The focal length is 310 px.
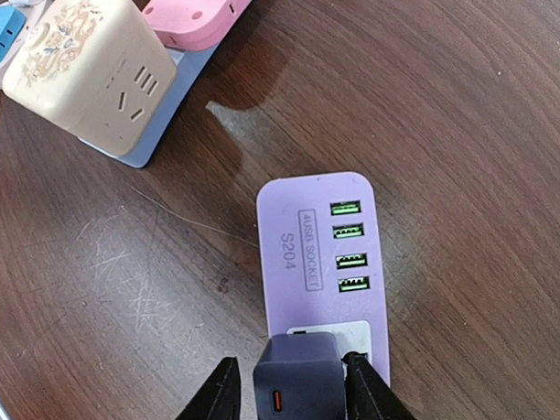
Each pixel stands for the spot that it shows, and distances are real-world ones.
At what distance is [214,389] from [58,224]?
0.17 meters

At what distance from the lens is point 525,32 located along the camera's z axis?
0.16 metres

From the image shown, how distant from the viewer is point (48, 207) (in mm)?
173

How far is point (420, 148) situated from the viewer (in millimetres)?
155

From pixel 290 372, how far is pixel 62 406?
195 mm

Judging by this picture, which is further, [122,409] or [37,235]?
[37,235]

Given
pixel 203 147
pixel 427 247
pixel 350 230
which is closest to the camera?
pixel 350 230

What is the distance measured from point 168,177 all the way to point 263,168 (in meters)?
0.05

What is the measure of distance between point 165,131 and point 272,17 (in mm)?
101

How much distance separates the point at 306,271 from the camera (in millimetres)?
122

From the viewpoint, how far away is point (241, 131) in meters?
0.17

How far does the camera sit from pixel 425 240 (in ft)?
0.48

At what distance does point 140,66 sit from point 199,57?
0.06 meters

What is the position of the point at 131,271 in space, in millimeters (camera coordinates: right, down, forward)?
(-84, 35, 160)

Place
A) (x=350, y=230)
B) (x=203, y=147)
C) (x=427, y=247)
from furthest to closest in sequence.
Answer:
1. (x=203, y=147)
2. (x=427, y=247)
3. (x=350, y=230)

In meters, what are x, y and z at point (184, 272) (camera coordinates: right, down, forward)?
(-0.051, 0.033, 0.157)

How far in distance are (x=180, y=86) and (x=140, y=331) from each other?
14.0 centimetres

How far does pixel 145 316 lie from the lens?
0.16 meters

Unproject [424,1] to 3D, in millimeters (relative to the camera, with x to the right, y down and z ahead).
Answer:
(102, -149, 170)

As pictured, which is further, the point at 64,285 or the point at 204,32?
the point at 64,285

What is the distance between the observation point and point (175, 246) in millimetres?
160

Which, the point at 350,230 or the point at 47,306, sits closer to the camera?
the point at 350,230

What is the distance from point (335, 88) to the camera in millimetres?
165
